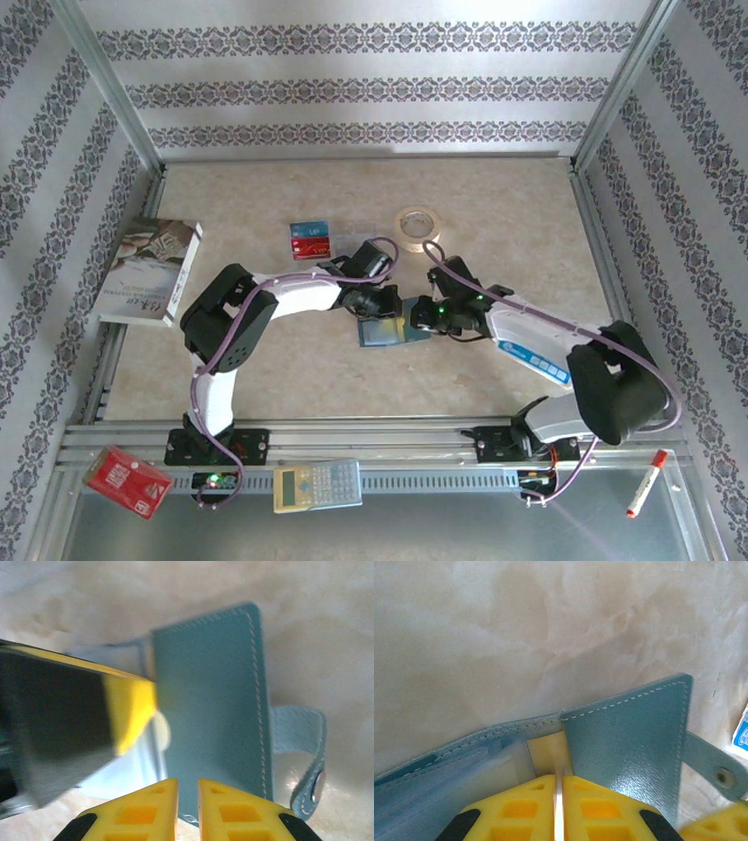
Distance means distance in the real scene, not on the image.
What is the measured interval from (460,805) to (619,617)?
0.100 m

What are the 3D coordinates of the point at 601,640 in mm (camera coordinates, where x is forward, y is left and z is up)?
(101, -19, 28)

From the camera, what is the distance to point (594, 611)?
95 mm

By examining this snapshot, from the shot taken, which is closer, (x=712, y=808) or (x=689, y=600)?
(x=689, y=600)

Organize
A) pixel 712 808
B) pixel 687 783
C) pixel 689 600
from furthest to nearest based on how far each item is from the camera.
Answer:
pixel 712 808 > pixel 687 783 > pixel 689 600

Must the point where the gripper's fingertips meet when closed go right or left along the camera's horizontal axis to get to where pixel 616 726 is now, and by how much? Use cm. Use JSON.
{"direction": "right", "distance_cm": 2.5}

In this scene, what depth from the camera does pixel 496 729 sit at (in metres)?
0.083

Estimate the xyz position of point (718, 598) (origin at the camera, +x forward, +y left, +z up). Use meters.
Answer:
(0.149, -0.106, 0.069)

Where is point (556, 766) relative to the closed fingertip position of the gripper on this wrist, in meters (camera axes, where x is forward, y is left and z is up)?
(0.004, 0.001, 0.007)

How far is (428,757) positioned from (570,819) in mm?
47

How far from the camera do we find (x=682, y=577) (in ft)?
0.401

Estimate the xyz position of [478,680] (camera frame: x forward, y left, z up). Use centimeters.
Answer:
(7.6, 2.6, 0.7)

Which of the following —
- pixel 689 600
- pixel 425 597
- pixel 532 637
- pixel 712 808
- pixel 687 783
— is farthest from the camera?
pixel 712 808

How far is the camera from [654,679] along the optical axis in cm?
13.1

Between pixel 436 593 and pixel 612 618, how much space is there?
70mm

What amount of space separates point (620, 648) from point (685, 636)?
57 mm

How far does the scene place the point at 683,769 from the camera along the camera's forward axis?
0.184 m

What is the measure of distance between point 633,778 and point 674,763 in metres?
0.028

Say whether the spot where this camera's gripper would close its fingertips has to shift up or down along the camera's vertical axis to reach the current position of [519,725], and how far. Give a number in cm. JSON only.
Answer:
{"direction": "up", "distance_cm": 2.6}

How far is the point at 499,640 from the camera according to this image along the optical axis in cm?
7.6

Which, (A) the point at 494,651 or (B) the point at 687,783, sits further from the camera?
(B) the point at 687,783

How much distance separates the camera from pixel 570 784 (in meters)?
0.080

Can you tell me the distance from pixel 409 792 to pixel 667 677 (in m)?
0.137

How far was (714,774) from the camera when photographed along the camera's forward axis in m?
0.119

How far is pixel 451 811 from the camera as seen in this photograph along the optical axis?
7.9cm

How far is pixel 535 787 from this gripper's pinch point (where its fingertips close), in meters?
0.017

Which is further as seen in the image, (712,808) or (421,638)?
(712,808)
